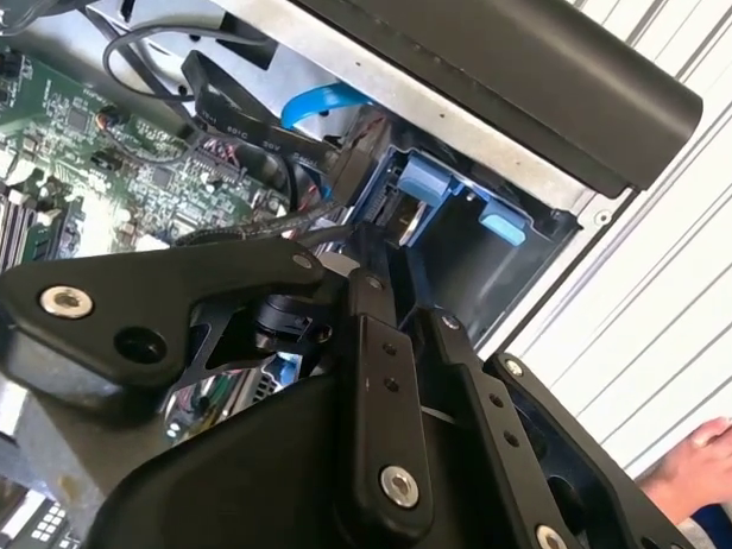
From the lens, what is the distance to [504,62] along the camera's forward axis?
0.428 feet

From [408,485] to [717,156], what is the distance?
1.088ft

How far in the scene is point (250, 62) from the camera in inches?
7.90

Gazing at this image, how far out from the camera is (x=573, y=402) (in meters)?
0.39

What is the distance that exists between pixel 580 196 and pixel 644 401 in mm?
316

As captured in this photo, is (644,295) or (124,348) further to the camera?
(644,295)

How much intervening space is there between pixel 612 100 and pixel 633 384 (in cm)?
31.7

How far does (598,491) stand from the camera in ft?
0.29

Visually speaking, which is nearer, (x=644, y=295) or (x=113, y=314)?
(x=113, y=314)

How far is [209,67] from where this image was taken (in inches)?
5.91

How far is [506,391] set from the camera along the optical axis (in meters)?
0.10

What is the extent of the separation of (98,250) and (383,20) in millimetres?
290

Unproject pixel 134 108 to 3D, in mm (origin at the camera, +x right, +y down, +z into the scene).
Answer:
(-146, -105, 297)

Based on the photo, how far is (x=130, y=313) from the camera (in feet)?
0.24

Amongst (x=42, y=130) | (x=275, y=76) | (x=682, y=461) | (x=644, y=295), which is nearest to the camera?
(x=275, y=76)

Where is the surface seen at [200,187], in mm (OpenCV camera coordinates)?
(-109, -57, 309)

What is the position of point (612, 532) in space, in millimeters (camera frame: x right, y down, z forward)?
(44, 46, 82)

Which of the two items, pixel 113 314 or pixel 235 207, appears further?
pixel 235 207

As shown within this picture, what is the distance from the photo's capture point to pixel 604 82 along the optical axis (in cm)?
13.3

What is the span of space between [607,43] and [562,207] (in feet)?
0.16

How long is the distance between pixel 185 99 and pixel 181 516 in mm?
286

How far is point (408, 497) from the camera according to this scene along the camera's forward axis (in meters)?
0.06

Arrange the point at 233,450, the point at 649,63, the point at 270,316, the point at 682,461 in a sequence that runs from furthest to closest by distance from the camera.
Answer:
the point at 682,461 → the point at 649,63 → the point at 270,316 → the point at 233,450
